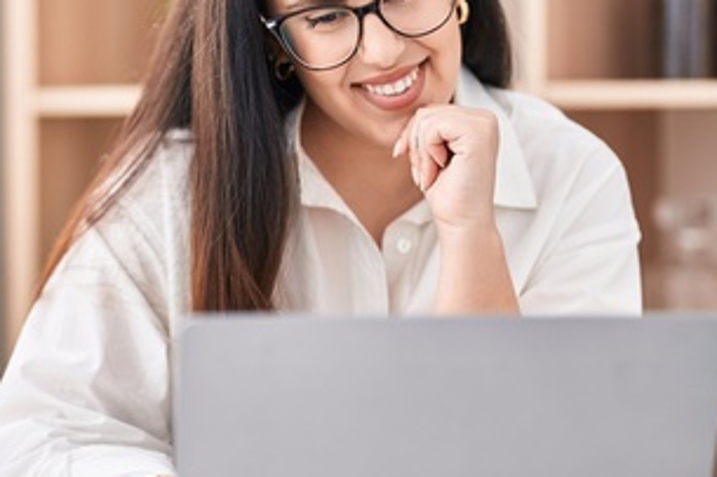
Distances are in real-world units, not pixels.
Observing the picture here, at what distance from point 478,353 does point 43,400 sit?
2.02 feet

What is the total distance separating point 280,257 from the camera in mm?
1901

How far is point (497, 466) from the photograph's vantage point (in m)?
1.18

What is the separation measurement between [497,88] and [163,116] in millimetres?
394

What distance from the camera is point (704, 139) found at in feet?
10.5

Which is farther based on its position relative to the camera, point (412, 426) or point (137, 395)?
point (137, 395)

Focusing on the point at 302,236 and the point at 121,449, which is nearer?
the point at 121,449

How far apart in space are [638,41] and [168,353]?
159cm

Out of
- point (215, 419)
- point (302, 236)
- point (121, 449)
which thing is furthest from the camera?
point (302, 236)

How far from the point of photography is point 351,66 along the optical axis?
1.85 m

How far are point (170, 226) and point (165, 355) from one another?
16 centimetres

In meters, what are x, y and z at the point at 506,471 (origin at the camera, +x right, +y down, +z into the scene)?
(0.09, 0.15, 1.19)

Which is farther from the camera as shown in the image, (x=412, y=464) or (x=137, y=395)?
(x=137, y=395)

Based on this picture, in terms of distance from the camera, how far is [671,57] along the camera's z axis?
2994 millimetres

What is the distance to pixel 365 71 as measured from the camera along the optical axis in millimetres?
1849

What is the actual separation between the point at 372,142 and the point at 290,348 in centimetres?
87

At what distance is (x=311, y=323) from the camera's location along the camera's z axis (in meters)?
1.16

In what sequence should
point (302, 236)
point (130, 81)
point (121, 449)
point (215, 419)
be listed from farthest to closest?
point (130, 81) > point (302, 236) > point (121, 449) > point (215, 419)

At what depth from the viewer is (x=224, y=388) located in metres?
1.15

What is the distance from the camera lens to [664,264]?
314 cm

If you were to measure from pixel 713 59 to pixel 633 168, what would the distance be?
0.25 meters

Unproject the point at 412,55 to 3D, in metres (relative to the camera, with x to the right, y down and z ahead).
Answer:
(0.05, -0.18, 1.84)

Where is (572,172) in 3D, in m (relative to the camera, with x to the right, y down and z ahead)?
(0.23, -0.07, 2.00)
